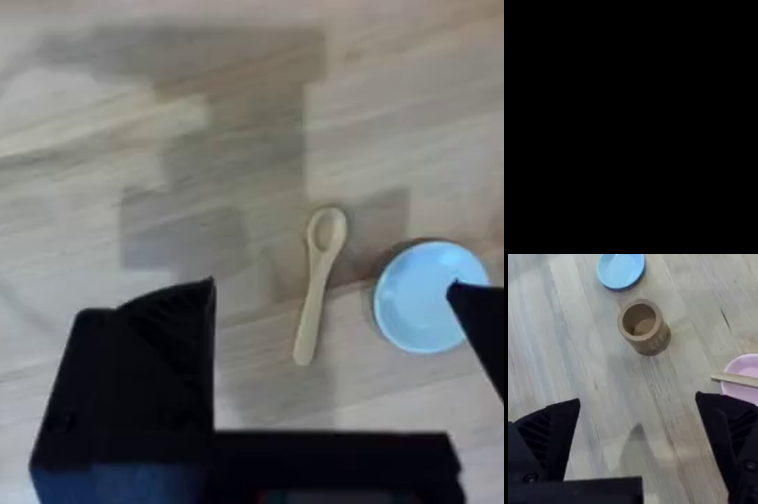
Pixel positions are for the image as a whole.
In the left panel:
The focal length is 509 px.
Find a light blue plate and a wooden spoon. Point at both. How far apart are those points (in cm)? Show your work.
Light blue plate: at (425, 297), depth: about 35.0 cm
Wooden spoon: at (316, 284), depth: about 34.0 cm
Offset across the image: about 7.7 cm
Depth offset = 35.0 - 34.0 = 1.0 cm
Distance = sqrt(offset across the image^2 + depth offset^2) = sqrt(7.7^2 + 1.0^2) = 7.8 cm
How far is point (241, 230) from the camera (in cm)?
33.4
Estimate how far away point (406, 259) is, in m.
0.337
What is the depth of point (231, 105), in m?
0.316
